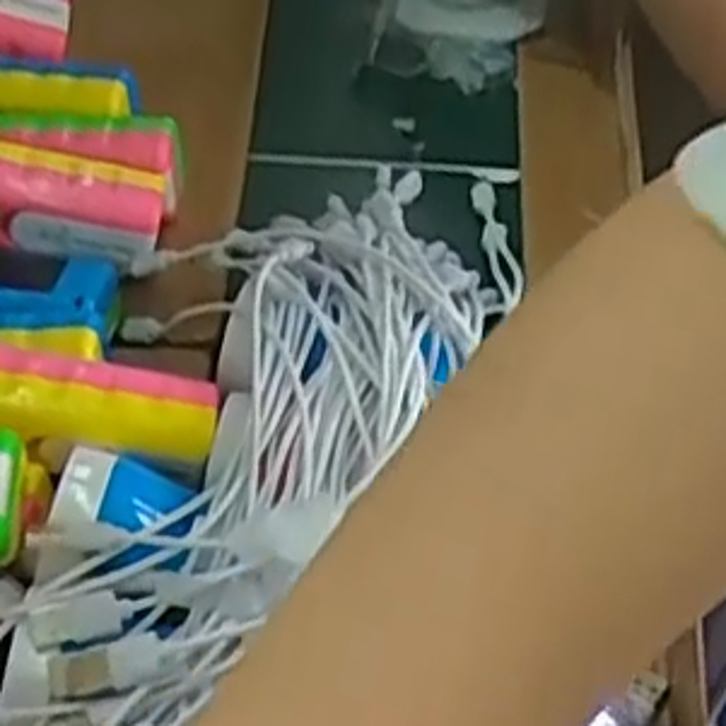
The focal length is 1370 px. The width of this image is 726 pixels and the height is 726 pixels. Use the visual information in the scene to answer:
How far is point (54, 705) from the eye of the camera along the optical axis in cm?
38.7

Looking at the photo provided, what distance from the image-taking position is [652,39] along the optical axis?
0.626 meters

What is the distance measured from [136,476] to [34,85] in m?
0.223

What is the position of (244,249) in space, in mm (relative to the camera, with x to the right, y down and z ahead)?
(-47, -45, 545)

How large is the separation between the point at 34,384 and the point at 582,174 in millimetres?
285

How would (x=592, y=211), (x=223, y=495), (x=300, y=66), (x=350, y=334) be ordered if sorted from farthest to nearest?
(x=300, y=66)
(x=592, y=211)
(x=350, y=334)
(x=223, y=495)

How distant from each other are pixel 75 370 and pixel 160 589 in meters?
0.095

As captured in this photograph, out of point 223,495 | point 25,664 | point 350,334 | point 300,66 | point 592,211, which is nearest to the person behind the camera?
point 25,664

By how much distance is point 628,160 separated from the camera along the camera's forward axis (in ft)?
2.008

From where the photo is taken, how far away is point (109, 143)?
57.1cm

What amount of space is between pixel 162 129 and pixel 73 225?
0.212ft

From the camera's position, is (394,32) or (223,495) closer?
(223,495)

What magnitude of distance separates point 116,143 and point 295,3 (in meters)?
0.180

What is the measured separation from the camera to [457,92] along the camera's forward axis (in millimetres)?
680

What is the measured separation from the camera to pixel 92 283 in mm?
556

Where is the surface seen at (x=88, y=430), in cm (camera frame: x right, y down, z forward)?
(-9.5, 2.3, 46.8)

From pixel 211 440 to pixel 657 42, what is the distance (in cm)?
29.2

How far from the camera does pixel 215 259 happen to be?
1.793 ft

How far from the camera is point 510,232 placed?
60.9cm

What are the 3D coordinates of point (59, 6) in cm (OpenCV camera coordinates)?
(-14.5, -16.9, 64.9)

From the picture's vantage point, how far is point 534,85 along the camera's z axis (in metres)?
0.679

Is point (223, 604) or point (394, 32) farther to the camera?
point (394, 32)

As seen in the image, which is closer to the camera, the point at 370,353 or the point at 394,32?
the point at 370,353
